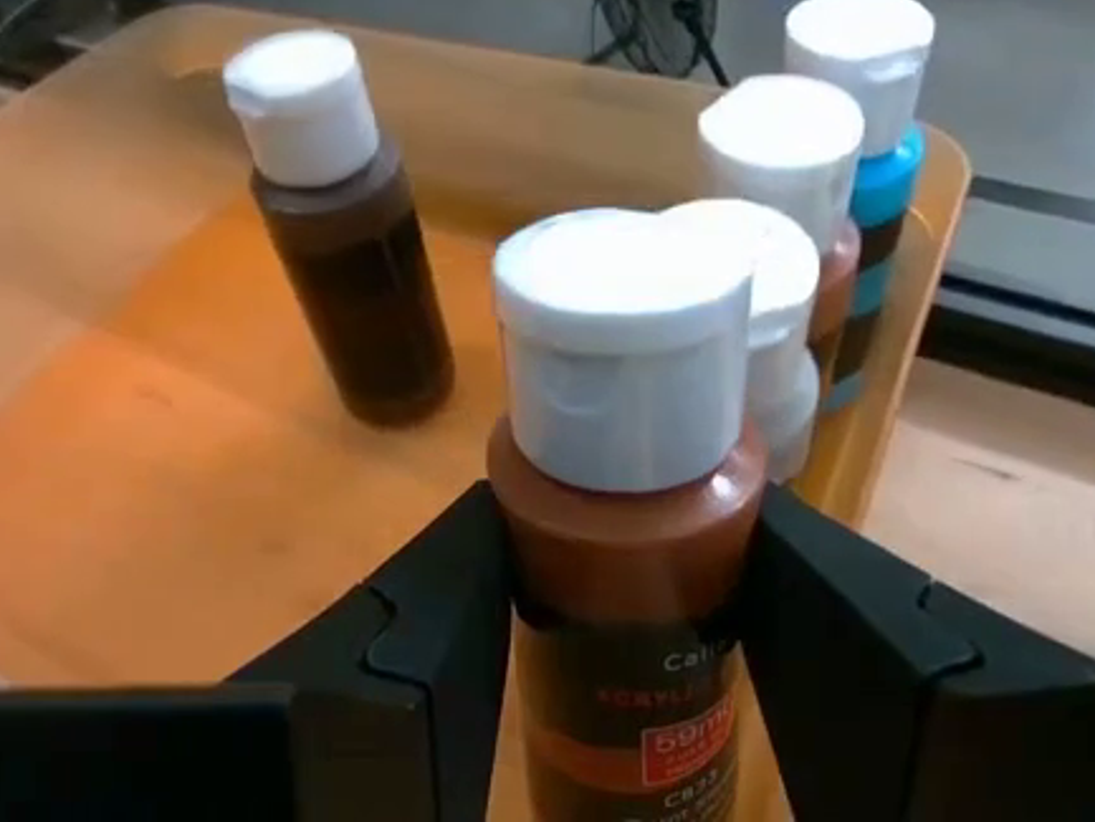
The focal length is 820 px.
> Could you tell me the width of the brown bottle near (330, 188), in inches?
about 1.2 in
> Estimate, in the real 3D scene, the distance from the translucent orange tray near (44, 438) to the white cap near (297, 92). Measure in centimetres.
about 14.9 cm
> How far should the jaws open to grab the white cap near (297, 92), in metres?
about 0.026 m
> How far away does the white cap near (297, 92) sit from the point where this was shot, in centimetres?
about 16.0 cm
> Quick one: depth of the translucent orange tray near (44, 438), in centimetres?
about 24.1 cm
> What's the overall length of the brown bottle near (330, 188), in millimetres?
about 101 mm
